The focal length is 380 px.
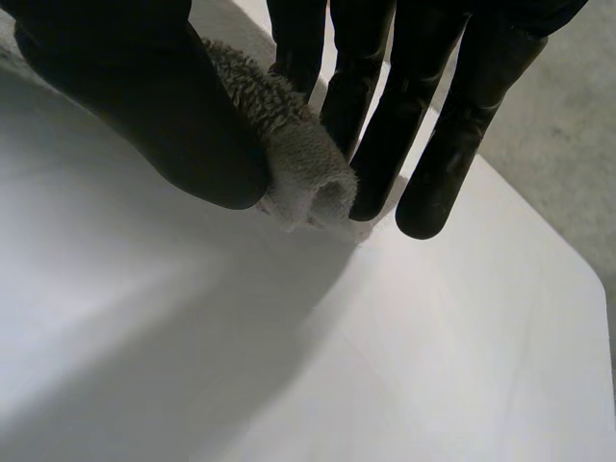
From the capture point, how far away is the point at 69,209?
204 millimetres

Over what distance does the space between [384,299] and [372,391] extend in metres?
0.076

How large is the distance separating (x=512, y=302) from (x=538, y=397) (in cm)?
10.1

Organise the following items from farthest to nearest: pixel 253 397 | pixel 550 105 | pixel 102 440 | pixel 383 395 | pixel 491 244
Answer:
pixel 550 105 → pixel 491 244 → pixel 383 395 → pixel 253 397 → pixel 102 440

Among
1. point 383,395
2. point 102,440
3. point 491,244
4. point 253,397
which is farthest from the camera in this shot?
point 491,244

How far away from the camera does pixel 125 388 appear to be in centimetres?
17.0

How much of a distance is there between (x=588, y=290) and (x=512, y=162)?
234 mm

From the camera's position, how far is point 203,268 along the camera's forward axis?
8.97 inches

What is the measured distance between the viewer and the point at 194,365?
19.2 centimetres

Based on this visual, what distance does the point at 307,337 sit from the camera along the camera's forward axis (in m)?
0.238

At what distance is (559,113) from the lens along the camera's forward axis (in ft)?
1.926

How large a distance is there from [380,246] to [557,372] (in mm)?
232

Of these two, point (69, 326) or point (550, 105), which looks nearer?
point (69, 326)

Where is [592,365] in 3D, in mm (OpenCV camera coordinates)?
(333, 159, 434)

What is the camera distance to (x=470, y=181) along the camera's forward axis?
56.1 centimetres

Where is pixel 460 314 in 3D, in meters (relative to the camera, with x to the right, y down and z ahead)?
(0.140, 0.078, 0.340)

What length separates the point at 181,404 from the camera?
17.7 cm

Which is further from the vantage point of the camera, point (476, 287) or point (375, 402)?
point (476, 287)

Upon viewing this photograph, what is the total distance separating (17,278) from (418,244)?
1.030 feet

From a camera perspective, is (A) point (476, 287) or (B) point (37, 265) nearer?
(B) point (37, 265)

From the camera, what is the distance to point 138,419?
0.165 m

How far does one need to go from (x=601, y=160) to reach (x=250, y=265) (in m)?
0.606

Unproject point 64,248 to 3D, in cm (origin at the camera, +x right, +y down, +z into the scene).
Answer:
(-12.2, 1.1, 19.1)
